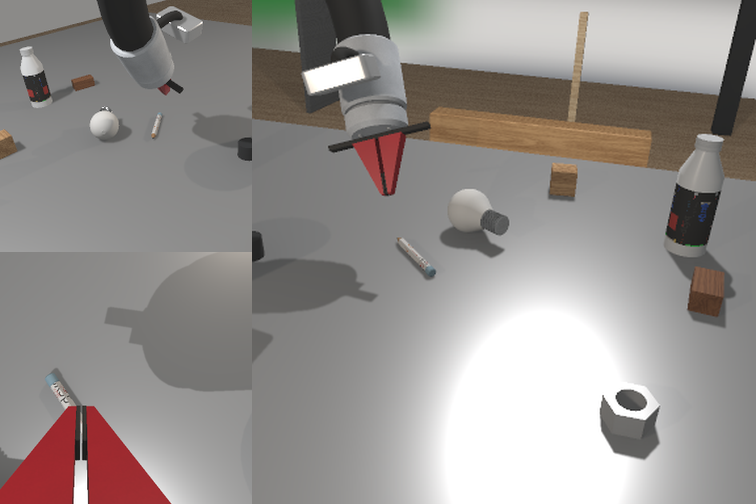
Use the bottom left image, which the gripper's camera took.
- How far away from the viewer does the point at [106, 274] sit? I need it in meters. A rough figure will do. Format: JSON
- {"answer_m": 0.21}
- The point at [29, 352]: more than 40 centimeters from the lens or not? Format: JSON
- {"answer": false}
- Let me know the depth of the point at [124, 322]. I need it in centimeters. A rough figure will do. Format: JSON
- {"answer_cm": 20}
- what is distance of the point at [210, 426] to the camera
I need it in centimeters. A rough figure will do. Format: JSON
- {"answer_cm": 18}
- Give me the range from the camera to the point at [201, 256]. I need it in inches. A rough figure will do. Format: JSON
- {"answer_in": 8}
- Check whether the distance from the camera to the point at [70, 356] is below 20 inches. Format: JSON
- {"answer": true}
